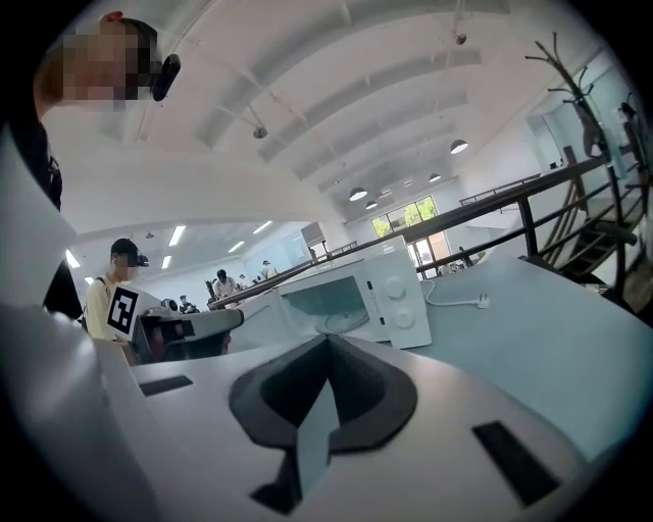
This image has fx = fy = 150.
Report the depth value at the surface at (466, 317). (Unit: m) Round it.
0.3
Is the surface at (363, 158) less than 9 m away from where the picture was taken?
Yes.
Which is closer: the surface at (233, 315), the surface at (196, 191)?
surface at (233, 315)
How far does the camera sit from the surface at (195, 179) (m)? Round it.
1.7
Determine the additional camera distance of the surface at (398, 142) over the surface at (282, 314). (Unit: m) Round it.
2.9
